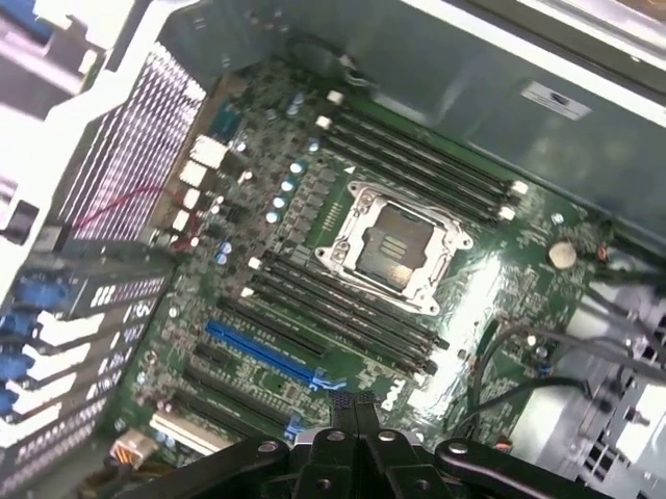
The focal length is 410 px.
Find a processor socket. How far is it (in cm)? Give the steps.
Pixel: (396, 243)
Edge pixels: (345, 221), (444, 271)
Span in pixels = √((444 − 345)² + (271 − 221)²) = 111 px
Real span ≈ 8.3 cm
Depth = focal length × real span / span in pixels = 410 × 8.3 / 111 = 30.7 cm
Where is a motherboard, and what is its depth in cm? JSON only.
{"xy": [361, 252], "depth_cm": 30.8}
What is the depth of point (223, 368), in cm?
31.8
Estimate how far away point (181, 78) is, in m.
0.242
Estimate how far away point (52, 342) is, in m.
0.213
